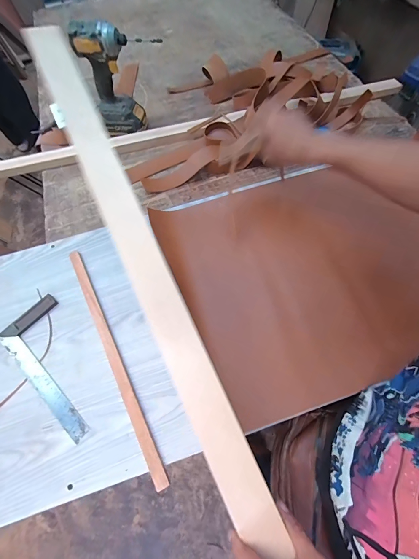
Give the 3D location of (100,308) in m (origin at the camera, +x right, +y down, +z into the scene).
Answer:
(-0.209, 0.055, 0.515)

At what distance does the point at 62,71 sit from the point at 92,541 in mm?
1437

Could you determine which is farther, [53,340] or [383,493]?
[53,340]

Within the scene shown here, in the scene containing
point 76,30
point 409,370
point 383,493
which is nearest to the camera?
point 383,493

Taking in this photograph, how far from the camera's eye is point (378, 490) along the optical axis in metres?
0.30

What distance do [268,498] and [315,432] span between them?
196 mm

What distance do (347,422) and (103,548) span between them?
1.16 metres

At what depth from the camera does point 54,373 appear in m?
0.47

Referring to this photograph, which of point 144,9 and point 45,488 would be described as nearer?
point 45,488

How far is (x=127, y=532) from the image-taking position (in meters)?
1.03

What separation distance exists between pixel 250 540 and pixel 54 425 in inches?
13.04

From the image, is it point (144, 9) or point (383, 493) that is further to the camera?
point (144, 9)

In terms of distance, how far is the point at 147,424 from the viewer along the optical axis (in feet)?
1.38

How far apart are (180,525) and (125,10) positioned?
2135 mm

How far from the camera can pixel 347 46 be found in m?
1.95

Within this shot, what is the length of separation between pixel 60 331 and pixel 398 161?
61.5 centimetres

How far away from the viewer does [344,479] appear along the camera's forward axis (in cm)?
33.6

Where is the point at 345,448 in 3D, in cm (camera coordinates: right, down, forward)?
(18.5, 22.9, 36.5)

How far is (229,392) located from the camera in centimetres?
42.4

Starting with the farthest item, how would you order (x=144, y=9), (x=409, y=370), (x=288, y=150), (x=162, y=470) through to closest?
1. (x=144, y=9)
2. (x=288, y=150)
3. (x=162, y=470)
4. (x=409, y=370)

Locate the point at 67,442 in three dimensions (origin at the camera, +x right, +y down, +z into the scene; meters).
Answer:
(-0.222, 0.254, 0.420)

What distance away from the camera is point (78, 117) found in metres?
0.38

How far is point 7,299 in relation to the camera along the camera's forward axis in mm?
544
